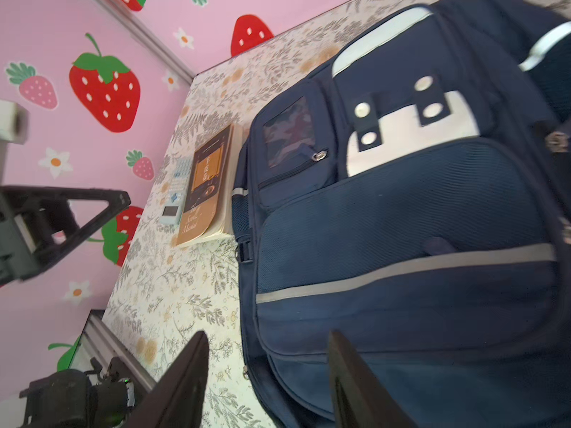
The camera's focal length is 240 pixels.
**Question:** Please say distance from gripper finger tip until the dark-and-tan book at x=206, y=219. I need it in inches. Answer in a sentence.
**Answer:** The gap between the jaw tips and the dark-and-tan book is about 13.1 inches.

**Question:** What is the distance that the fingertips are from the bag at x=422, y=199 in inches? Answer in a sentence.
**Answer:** The straight-line distance between the gripper tips and the bag is 6.7 inches.

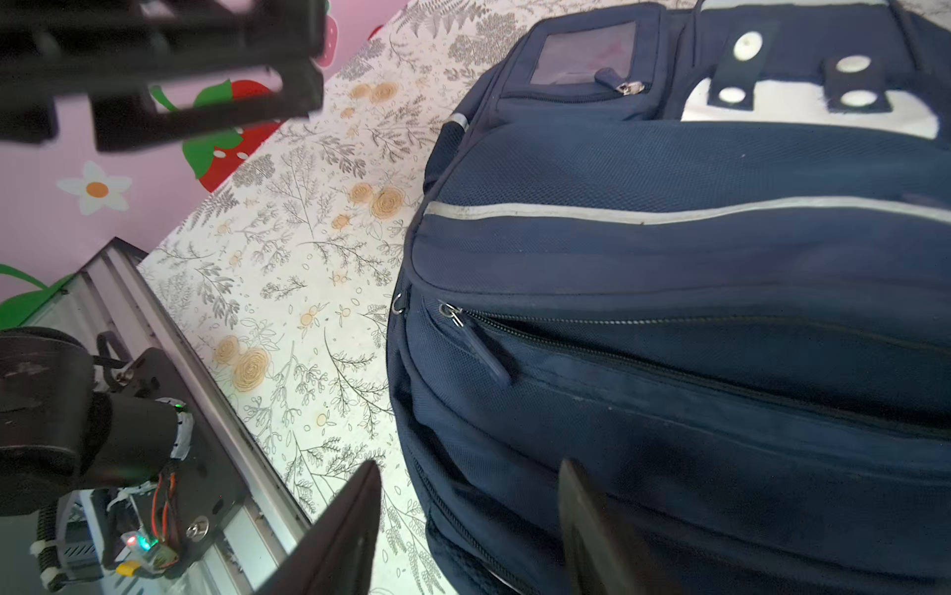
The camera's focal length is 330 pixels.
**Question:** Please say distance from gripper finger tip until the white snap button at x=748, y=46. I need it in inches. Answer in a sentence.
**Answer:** The gap between the jaw tips and the white snap button at x=748, y=46 is about 12.1 inches.

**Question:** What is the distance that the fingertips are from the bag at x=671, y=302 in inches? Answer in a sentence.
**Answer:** The straight-line distance between the gripper tips and the bag is 3.3 inches.

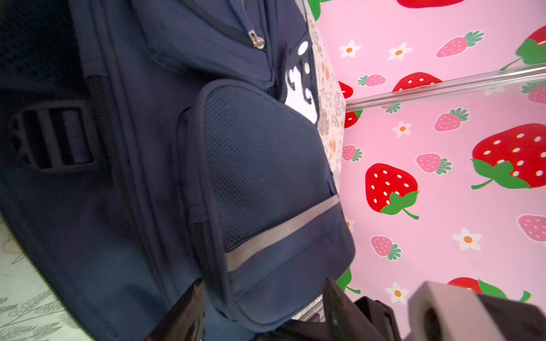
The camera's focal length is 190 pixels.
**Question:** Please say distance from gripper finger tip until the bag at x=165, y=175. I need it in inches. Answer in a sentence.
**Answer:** The gap between the jaw tips and the bag at x=165, y=175 is about 3.0 inches.

